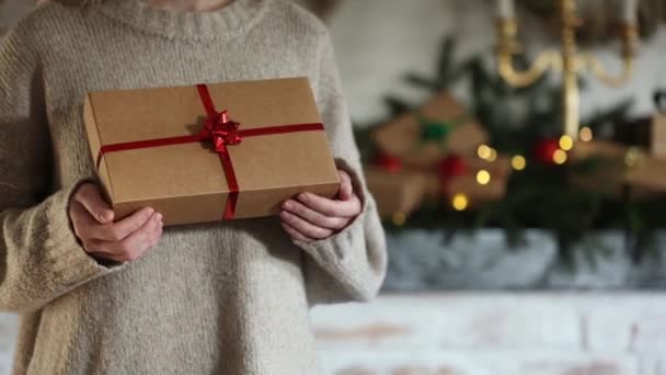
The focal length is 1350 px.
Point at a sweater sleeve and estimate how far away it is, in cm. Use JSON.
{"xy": [366, 233], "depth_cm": 174.4}
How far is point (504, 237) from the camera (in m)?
2.610
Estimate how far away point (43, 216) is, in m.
1.554
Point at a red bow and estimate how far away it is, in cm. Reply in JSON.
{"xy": [221, 132], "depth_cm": 150.1}
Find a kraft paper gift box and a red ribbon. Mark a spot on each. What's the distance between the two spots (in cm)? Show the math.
Kraft paper gift box: pixel (209, 148), depth ≈ 149.9 cm
Red ribbon: pixel (219, 141), depth ≈ 149.6 cm
Difference in the image plane ≈ 1.3 cm
Depth difference = 149.9 - 149.6 = 0.3 cm
Distance = √(difference in the image plane² + depth difference²) = √(1.3² + 0.3²) = 1.3 cm
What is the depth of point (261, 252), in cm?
163.8
